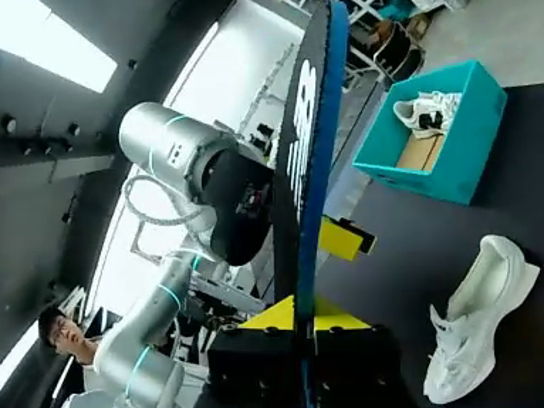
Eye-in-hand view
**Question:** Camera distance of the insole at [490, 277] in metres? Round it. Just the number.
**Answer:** 0.4

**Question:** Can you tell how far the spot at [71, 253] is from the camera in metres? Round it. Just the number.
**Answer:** 4.8

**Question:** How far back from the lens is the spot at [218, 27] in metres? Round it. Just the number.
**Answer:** 4.4

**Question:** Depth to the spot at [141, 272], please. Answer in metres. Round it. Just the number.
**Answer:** 5.0

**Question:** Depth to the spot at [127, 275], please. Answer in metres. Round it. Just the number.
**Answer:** 5.0

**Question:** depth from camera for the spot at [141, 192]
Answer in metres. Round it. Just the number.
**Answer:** 4.8

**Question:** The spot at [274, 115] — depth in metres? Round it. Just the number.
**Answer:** 4.2

